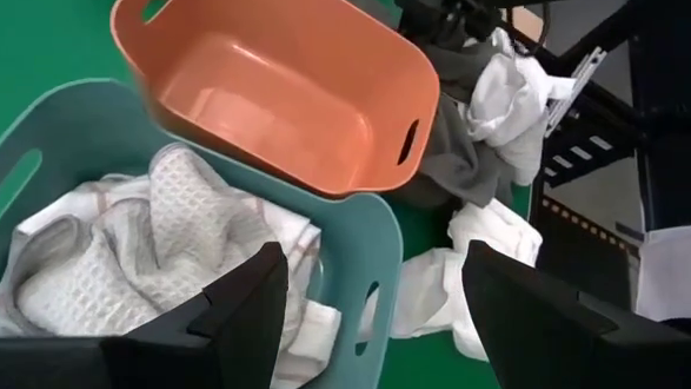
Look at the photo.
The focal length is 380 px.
Going straight from the pale waffle-weave towel at (x=166, y=245) to the point at (x=320, y=84) covers 28.9cm.
The image puts the pale waffle-weave towel at (x=166, y=245) at a depth of 27.0cm.
Seen from the camera, the point at (x=584, y=196) lies at a depth of 204.3cm.
